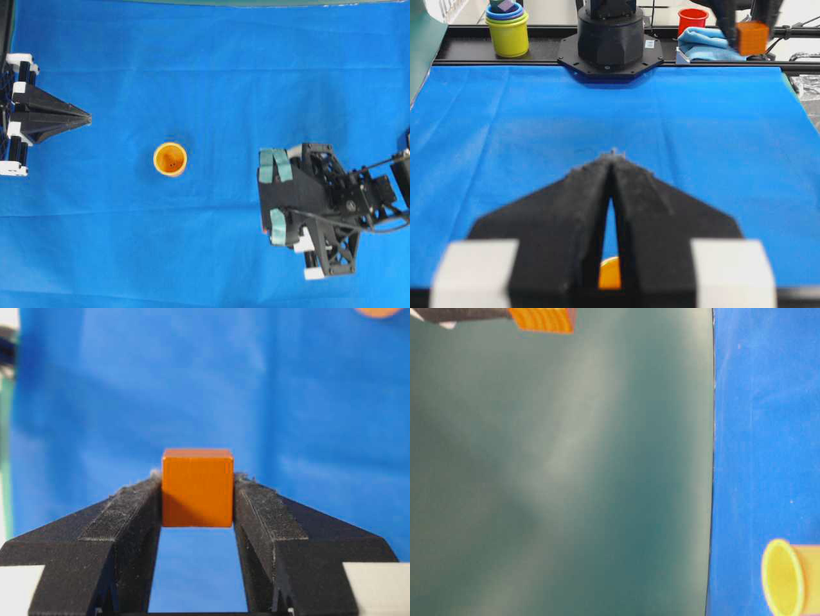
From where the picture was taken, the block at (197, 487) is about fifteen centimetres away.
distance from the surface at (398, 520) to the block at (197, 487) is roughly twenty-eight centimetres
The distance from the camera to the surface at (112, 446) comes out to thirty-nine centimetres.
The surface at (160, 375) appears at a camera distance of thirty-nine centimetres.
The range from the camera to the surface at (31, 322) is thirty-eight centimetres.
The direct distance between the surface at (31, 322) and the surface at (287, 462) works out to twenty-six centimetres.
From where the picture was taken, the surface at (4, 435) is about thirty-eight centimetres away.
